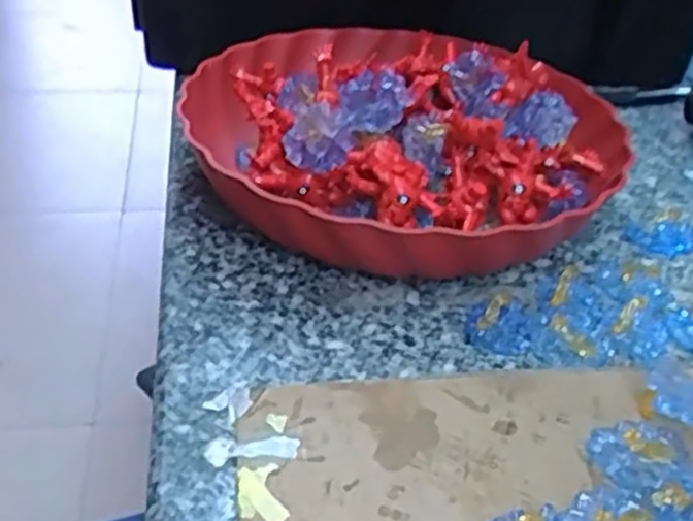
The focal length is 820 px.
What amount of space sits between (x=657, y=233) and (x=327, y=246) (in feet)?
0.644

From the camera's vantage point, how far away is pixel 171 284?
1.288 ft

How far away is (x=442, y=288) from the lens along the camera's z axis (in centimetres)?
40.5

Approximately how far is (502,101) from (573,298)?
0.373 feet

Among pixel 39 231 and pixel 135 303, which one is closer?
pixel 135 303

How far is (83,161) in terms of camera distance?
2.147 meters

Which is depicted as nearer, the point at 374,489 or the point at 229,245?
the point at 374,489

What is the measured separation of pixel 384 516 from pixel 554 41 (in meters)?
0.449

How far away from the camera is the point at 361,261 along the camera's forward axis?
15.28 inches

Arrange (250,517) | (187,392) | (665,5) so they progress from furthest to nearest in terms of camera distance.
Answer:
(665,5)
(187,392)
(250,517)

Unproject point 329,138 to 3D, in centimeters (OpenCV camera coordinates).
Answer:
(-0.8, -5.6, 37.4)

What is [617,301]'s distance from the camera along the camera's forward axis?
1.329 feet

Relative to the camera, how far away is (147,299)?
1560 millimetres

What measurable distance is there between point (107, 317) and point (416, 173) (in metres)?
1.287

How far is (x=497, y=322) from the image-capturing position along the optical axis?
1.240 ft

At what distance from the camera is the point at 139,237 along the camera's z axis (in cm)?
166.1

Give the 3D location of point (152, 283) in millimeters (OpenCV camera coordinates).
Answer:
(-372, 43, 1563)

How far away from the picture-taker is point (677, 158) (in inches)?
21.41

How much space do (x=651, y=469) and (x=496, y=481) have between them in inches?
2.28

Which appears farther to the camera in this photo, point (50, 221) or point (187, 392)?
point (50, 221)

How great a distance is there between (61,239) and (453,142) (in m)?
1.479

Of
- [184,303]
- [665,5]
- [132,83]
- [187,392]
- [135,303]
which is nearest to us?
[187,392]

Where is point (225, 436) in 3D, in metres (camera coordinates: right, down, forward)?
(-0.047, 0.068, 0.318)
